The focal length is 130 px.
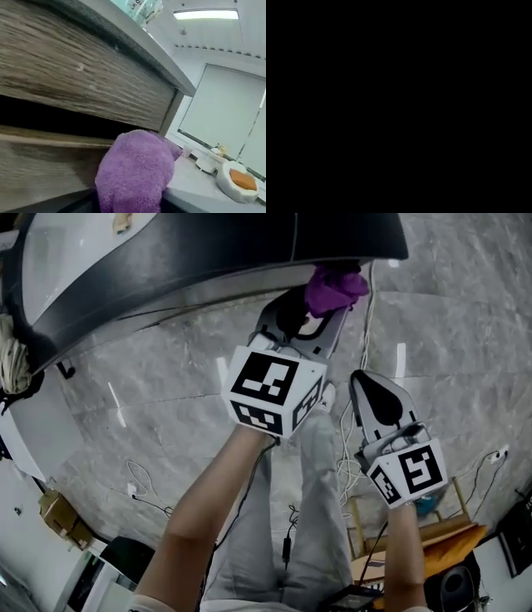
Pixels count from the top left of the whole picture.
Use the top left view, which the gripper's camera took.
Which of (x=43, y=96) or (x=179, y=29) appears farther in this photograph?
(x=179, y=29)

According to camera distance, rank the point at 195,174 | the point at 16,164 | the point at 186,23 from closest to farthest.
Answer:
the point at 16,164 → the point at 195,174 → the point at 186,23

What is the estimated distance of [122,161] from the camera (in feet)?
0.242

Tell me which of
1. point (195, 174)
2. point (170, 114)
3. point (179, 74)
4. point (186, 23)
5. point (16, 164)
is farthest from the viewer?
point (186, 23)

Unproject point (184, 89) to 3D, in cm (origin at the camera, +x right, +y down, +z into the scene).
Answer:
(5.8, -2.0, 14.4)

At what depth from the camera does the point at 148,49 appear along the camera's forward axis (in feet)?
0.296

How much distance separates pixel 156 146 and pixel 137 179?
0.024 m

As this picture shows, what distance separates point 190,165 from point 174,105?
2.822 metres

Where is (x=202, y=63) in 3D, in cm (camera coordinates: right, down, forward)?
(201.1, -131.1, 356.5)

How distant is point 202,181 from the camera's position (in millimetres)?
1881

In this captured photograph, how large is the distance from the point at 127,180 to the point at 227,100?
387.3cm

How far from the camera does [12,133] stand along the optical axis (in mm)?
55

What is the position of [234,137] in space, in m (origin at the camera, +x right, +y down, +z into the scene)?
(2.544, 0.681, 2.732)

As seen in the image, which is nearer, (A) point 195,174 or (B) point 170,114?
(B) point 170,114

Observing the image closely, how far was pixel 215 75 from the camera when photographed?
131.99 inches

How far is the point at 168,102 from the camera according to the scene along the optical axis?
14.2 cm

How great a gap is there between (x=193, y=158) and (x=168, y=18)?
138.69 inches

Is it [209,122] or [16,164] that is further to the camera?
[209,122]

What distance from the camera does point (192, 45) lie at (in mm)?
3691

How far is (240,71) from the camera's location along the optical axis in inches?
115.47

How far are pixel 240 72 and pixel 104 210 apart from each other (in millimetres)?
4180

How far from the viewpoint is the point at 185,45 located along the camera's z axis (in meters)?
3.900

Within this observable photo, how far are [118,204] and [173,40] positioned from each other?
4624 millimetres
